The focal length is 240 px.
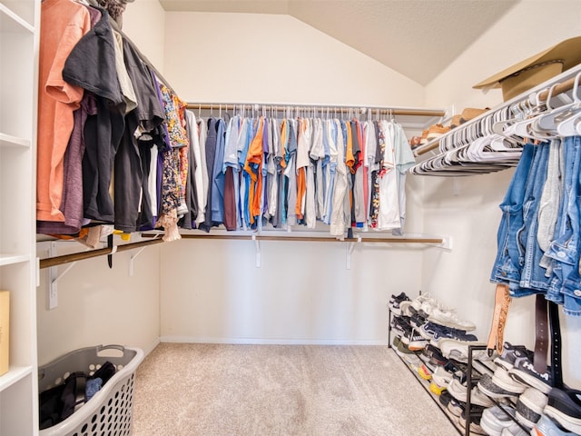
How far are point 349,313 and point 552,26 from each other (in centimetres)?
212

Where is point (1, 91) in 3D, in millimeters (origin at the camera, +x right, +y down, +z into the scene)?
(-790, -346, 648)

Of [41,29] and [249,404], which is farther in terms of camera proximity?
[249,404]

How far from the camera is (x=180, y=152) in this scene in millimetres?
1275

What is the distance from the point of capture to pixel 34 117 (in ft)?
2.16

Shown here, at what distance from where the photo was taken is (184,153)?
4.22 feet

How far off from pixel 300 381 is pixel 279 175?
54.9 inches

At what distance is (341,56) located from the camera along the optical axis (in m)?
2.06

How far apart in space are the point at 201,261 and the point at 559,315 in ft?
7.27

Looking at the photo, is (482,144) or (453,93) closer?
(482,144)

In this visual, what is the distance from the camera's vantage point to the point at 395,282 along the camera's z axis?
2119 mm

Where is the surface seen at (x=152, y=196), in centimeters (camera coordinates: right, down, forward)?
(-63, -10, 107)

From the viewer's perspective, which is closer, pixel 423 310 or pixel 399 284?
pixel 423 310

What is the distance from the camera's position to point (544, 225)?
2.51 ft

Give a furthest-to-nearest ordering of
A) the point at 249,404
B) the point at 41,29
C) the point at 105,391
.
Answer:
the point at 249,404
the point at 105,391
the point at 41,29

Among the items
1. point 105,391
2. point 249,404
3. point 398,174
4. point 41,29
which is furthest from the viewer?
point 398,174

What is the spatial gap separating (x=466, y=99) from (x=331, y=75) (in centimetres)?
104

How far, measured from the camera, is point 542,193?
78 centimetres

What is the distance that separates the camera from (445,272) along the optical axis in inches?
70.4

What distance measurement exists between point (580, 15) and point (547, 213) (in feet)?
3.07

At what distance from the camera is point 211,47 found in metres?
2.04

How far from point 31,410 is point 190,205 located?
3.13 feet

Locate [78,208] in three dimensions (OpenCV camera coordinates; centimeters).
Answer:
(-63, -3, 70)
